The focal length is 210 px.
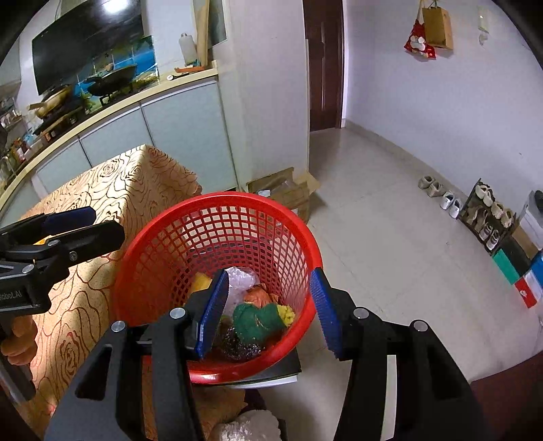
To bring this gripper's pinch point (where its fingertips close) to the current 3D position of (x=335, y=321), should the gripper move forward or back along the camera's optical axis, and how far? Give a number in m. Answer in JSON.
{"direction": "back", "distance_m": 0.055}

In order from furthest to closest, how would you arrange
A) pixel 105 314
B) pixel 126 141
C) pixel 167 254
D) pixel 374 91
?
pixel 374 91 → pixel 126 141 → pixel 167 254 → pixel 105 314

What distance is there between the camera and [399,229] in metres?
1.02

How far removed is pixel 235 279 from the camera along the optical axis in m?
0.28

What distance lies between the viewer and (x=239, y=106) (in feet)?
2.35

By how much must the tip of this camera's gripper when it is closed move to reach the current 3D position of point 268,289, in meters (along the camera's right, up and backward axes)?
(-0.002, -0.060, -0.165)

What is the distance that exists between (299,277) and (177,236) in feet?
0.52

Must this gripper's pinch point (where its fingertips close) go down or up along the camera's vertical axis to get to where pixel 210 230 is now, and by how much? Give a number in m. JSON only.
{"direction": "up", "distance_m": 0.027}

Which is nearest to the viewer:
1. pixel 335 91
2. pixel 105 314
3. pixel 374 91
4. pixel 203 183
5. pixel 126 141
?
pixel 105 314

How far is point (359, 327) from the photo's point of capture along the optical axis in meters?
0.07

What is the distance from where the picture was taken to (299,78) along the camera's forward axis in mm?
705

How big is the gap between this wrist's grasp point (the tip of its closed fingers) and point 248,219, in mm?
137

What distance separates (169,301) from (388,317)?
84.2 cm

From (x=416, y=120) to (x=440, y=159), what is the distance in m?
0.37

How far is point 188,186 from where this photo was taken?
1.834 feet

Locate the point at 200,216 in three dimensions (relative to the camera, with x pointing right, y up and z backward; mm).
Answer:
(-89, 8, -256)

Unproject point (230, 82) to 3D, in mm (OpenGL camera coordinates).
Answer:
(-157, 555, -683)

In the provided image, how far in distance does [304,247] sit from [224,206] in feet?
0.38

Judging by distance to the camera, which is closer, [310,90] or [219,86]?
[219,86]

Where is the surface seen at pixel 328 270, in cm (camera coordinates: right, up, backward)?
(26.4, -21.6, -90.4)

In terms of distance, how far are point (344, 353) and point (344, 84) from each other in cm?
230.2

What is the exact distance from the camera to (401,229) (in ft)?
3.35

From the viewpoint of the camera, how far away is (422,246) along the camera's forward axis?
0.93 metres

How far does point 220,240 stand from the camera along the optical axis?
11.23 inches

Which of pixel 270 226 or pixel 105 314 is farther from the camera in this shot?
pixel 270 226

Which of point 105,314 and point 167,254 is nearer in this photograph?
point 105,314

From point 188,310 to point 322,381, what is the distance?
770 millimetres
